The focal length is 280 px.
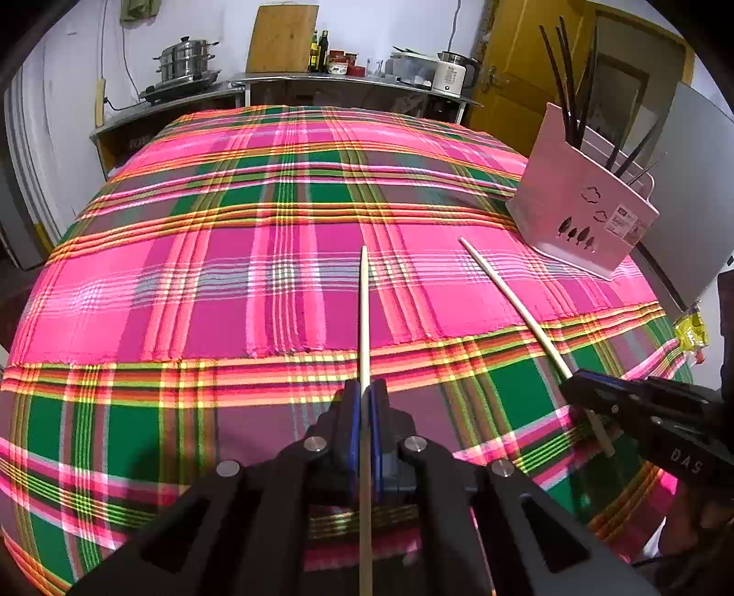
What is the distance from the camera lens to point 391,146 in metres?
0.314

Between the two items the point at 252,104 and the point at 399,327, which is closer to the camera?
the point at 399,327

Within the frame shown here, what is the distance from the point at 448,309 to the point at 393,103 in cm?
160.2

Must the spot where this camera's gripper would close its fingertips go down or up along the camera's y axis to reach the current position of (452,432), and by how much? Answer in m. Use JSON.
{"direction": "down", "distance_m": 0.021}

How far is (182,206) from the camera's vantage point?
0.195m

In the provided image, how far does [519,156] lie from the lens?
471 millimetres

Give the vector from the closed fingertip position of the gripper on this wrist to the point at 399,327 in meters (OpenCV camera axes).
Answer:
(0.020, -0.028, 0.023)

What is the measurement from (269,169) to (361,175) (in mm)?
92

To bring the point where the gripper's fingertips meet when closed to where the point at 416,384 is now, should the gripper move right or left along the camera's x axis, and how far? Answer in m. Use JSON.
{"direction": "right", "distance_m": 0.027}

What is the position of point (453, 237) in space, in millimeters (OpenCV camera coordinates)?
(73, -63, 214)

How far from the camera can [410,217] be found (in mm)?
221

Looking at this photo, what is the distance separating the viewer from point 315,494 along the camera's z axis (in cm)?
6.6

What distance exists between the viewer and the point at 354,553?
0.270 feet

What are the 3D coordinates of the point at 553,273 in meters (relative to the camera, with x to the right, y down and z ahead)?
(0.175, -0.039, 0.215)

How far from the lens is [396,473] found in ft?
0.234

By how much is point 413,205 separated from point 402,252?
0.230 ft

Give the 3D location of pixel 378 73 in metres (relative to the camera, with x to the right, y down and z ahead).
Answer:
(0.084, -1.320, 1.118)

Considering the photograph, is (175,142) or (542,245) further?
(175,142)

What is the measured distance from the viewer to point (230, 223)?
18.7 centimetres

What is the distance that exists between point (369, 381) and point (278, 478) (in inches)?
2.77

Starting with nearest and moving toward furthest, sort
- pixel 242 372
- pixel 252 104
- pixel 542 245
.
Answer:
pixel 242 372, pixel 542 245, pixel 252 104

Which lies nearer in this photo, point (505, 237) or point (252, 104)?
point (505, 237)

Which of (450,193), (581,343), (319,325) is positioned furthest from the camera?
(450,193)

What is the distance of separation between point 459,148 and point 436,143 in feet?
0.148

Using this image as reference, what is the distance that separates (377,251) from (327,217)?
5.1 cm

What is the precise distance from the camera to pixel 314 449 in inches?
3.05

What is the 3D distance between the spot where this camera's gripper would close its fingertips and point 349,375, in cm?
0.9
